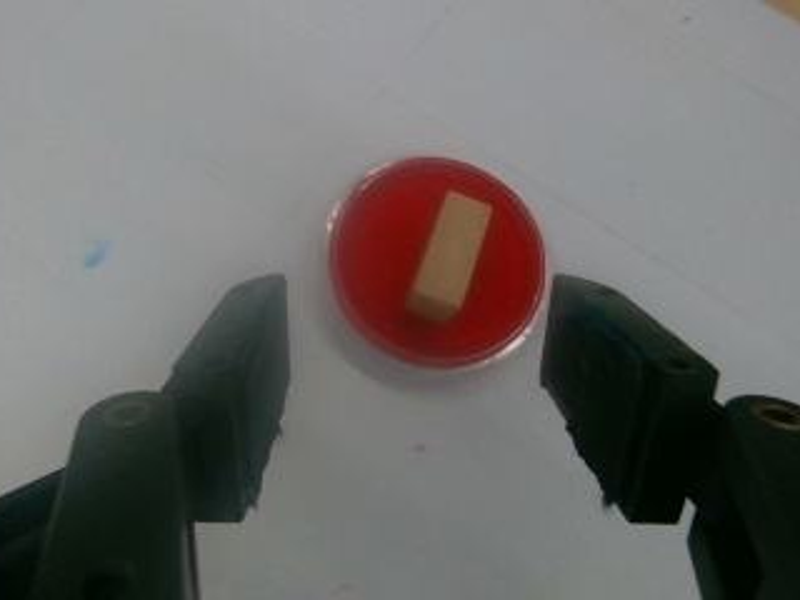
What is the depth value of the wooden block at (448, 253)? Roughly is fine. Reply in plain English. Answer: Seen from the camera, the wooden block at (448, 253) lies at a depth of 0.16 m.
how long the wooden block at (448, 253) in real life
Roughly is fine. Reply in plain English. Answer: At its longest, the wooden block at (448, 253) measures roughly 0.04 m.
